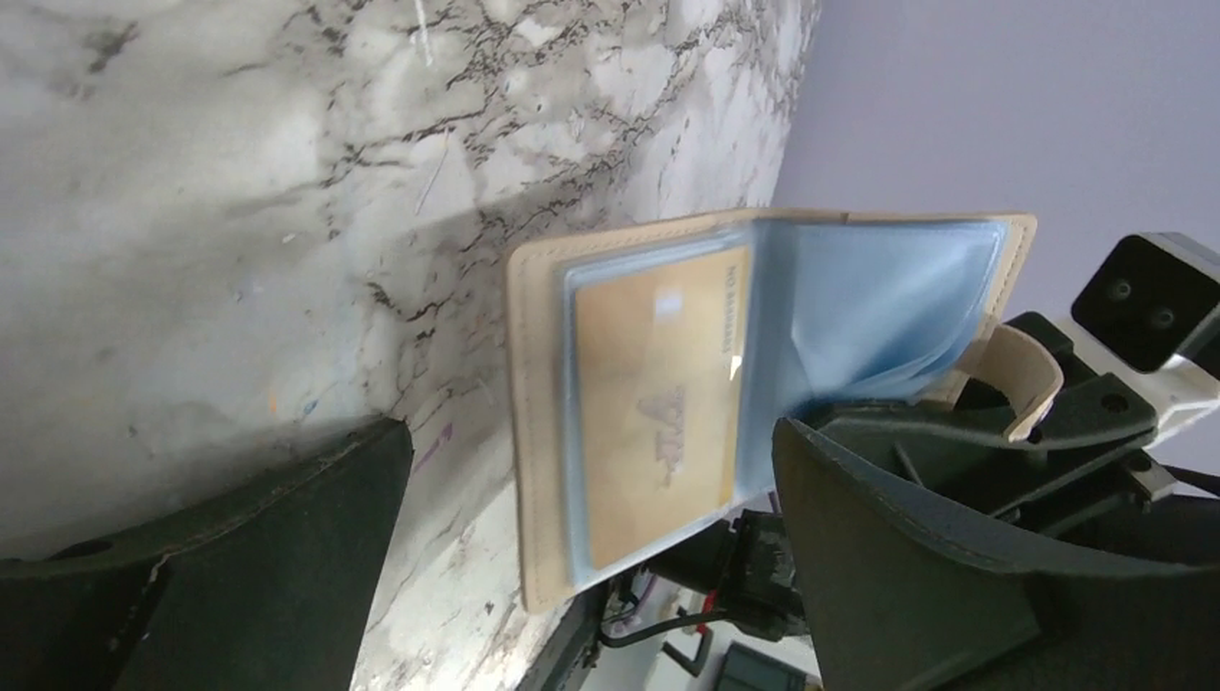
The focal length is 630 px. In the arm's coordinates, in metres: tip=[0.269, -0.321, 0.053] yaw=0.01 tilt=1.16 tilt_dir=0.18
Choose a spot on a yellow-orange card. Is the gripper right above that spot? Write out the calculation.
Yellow-orange card: pixel (662, 315)
Going straight down, the gripper lands at: (529, 412)
Offset right in the image ≈ 0.036 m
Offset up in the image ≈ 0.012 m
Image right, in the arm's axes = (cos(yaw), sin(yaw)) = (cos(0.01), sin(0.01)) = (1.000, 0.010)
Image up, in the arm's axes = (-sin(yaw), cos(yaw)) = (-0.010, 1.000)
Move = offset right * image right + offset up * image up = 0.036 * (1.000, 0.010) + 0.012 * (-0.010, 1.000) = (0.036, 0.012) m
Goal = tip + move = (0.269, -0.321) + (0.036, 0.012) = (0.305, -0.309) m
Length of the move = sqrt(0.036^2 + 0.012^2) = 0.038 m
Lined up (within 0.02 m)? 0.038 >= 0.02, so no
